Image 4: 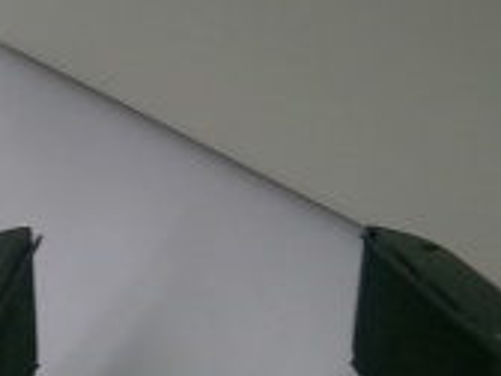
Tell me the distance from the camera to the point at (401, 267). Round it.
4 inches
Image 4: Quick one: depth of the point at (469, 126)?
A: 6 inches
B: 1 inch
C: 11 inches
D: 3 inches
A
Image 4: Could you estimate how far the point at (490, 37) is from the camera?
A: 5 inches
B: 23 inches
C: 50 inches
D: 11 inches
A
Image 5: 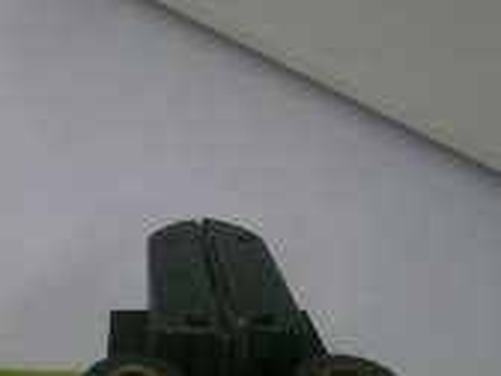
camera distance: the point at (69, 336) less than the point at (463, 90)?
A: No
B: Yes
B
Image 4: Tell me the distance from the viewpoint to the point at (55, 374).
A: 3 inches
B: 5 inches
B
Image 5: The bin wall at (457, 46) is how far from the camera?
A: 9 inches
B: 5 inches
B
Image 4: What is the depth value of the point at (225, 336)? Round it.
6 inches
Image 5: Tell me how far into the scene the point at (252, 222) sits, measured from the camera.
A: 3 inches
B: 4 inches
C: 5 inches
C
